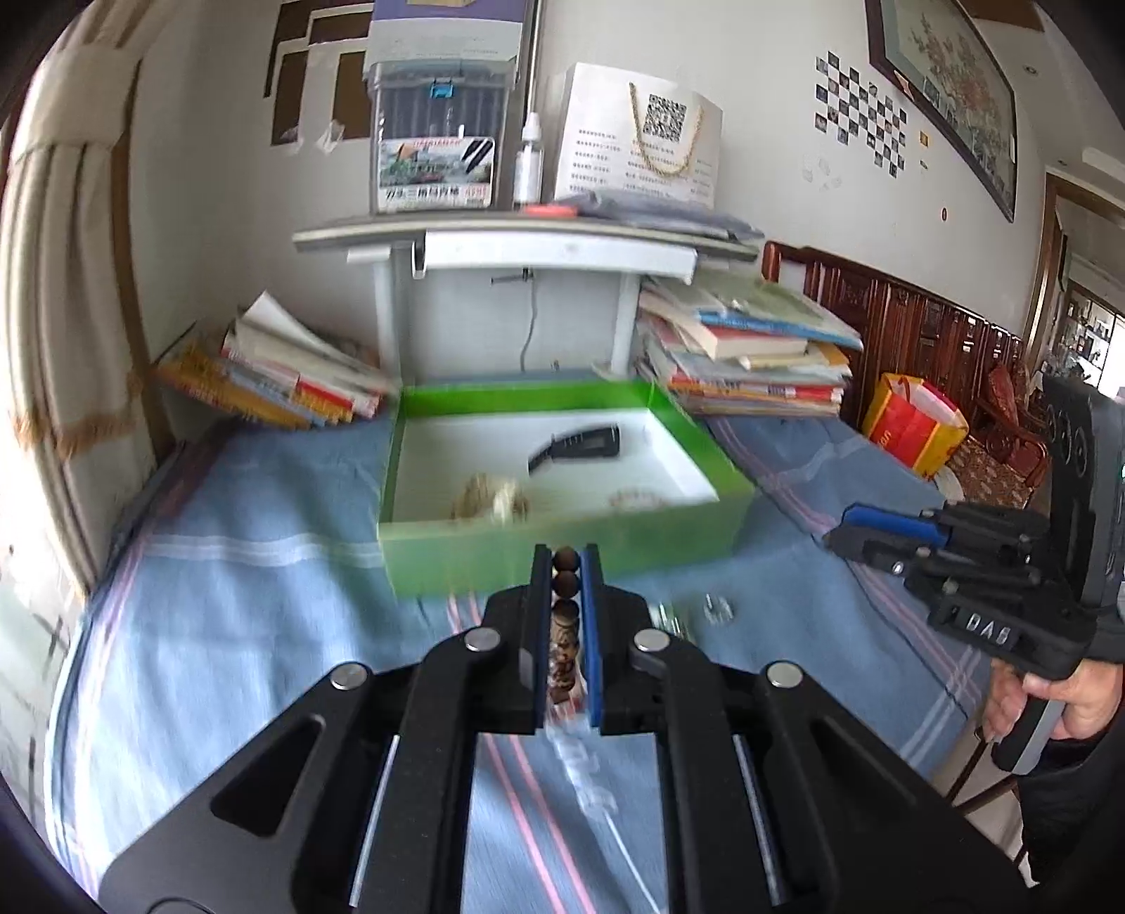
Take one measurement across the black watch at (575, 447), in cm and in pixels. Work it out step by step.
Real span ≈ 9.6 cm
Endpoints: (530, 457), (620, 439)
Span in the image = sqrt((620 - 530)^2 + (457 - 439)^2) = 92 px
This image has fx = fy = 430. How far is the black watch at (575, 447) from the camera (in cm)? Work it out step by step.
Depth = focal length * real span / span in the image = 430 * 9.6 / 92 = 44.9 cm
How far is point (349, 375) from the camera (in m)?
0.460
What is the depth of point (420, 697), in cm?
6.2
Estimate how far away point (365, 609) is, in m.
0.268
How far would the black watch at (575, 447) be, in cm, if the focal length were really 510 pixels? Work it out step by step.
Depth = focal length * real span / span in the image = 510 * 9.6 / 92 = 53.2 cm
